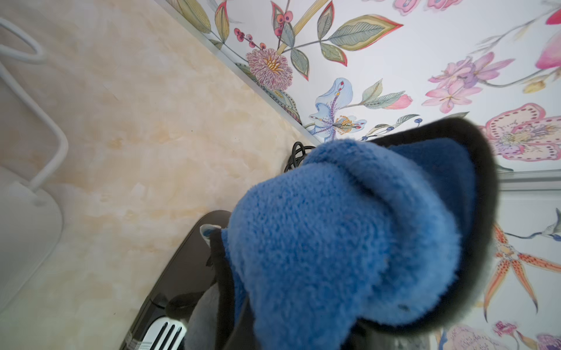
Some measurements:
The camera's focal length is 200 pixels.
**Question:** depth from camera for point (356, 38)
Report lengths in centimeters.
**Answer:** 26.7

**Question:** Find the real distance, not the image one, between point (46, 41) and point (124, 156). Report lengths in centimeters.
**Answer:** 12.5

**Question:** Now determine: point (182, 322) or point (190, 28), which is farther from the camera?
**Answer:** point (190, 28)

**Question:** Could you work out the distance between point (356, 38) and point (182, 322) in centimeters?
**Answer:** 38.6

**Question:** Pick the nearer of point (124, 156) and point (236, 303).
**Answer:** point (236, 303)

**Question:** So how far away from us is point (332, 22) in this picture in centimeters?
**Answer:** 26.0

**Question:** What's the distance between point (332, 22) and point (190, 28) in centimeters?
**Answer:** 22.1

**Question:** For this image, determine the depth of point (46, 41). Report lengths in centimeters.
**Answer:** 19.9

